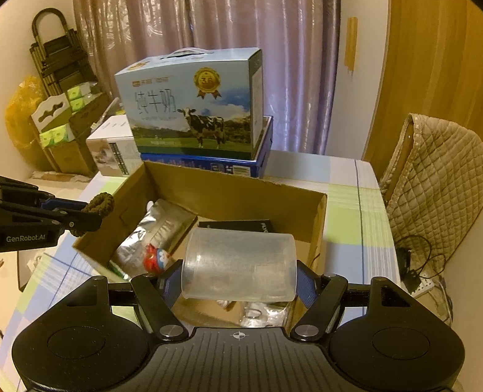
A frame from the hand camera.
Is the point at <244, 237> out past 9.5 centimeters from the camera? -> yes
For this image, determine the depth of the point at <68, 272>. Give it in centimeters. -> 37.4 centimeters
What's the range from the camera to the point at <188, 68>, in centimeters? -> 33.6 centimeters
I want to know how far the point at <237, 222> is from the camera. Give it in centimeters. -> 37.5 centimeters
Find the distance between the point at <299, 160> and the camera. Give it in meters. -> 0.587 meters
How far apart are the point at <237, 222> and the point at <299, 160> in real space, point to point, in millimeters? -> 297 millimeters
